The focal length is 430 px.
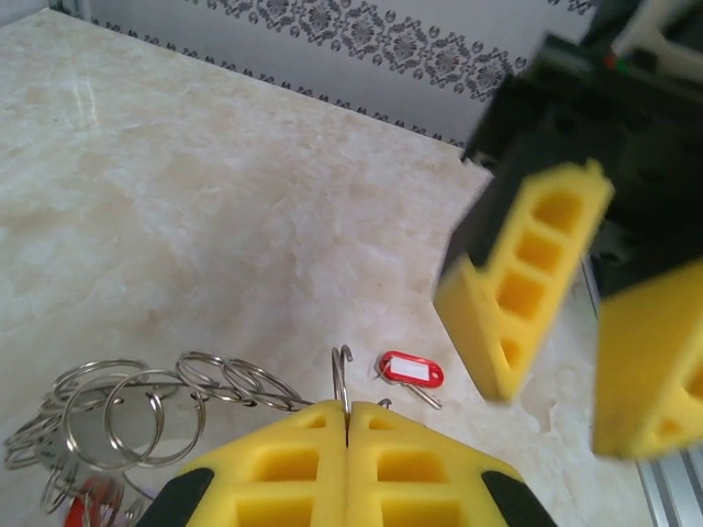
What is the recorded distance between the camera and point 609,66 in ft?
0.386

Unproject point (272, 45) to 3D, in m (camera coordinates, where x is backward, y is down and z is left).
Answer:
(-0.605, -0.313, 0.100)

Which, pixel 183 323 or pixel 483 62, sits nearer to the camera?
pixel 183 323

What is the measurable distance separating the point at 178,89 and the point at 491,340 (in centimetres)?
50.6

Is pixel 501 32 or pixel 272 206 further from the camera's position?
pixel 501 32

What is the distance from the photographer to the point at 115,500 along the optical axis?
21.3cm

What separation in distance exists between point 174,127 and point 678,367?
461 mm

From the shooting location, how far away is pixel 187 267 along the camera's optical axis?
330 mm

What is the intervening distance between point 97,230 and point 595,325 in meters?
0.439

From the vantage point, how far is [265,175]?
1.413 ft

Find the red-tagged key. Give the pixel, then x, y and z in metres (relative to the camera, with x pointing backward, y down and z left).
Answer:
[409,370], at (-0.310, 0.074, -0.047)

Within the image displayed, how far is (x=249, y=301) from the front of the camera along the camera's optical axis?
32.3cm

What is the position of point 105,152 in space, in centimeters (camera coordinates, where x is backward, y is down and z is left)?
(-39.5, -10.6, 22.0)

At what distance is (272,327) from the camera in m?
0.313

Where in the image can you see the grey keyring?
(338, 379)

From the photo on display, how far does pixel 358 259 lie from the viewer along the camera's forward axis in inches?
15.00

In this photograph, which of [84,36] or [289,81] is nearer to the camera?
[84,36]

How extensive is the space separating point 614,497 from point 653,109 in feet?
0.925

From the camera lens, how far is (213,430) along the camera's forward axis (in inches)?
9.97
